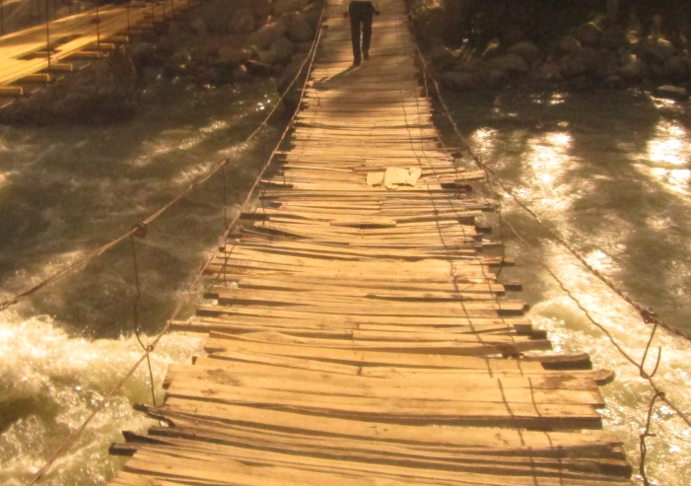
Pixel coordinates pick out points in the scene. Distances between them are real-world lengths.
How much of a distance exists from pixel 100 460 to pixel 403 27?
26.7 ft

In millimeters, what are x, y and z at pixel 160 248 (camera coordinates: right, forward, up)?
(-1691, 8648, -52)

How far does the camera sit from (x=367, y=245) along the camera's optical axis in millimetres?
5455

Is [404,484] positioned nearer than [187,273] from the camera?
Yes

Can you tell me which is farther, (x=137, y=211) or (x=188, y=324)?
(x=137, y=211)

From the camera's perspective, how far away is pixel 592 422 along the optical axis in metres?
3.54

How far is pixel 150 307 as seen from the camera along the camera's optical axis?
7.54 meters

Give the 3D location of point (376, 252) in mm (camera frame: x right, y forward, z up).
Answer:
(168, 5353, -52)

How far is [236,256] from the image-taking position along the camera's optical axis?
525cm

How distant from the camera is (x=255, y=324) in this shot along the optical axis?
14.4 ft

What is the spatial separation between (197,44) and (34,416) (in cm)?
970

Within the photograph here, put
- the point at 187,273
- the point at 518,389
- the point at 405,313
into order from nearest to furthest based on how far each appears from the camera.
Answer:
the point at 518,389, the point at 405,313, the point at 187,273

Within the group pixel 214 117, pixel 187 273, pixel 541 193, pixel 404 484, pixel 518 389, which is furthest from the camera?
pixel 214 117

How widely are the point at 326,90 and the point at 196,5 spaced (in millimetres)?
5714

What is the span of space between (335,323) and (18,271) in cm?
473

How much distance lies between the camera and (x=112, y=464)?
5.55 m

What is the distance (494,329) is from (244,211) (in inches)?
81.9

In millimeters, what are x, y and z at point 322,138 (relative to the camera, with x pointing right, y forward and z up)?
(-187, 7763, 856)

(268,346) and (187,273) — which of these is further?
(187,273)

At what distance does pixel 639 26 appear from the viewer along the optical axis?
17.0 meters

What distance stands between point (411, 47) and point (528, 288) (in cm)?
418

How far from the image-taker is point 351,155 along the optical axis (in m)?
7.29

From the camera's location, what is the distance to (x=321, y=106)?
8.77m
